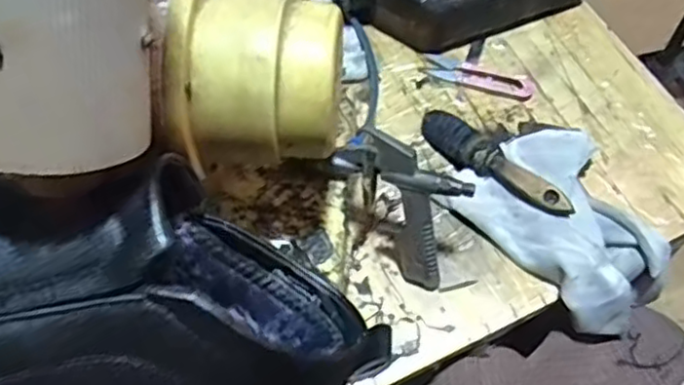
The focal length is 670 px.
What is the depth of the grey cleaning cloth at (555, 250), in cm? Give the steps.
Endpoints: (501, 144), (659, 292)
Actual size ≈ 17.3 cm
Apparent size = √((659 - 501)² + (292 - 144)²) = 216 px
Depth = focal length × actual size / apparent size = 670 × 17.3 / 216 = 53.7 cm
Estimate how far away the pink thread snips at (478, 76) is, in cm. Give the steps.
Endpoints: (423, 63), (536, 93)
Actual size ≈ 10.5 cm
Apparent size = √((536 - 423)² + (93 - 63)²) = 117 px
Depth = focal length × actual size / apparent size = 670 × 10.5 / 117 = 60.1 cm
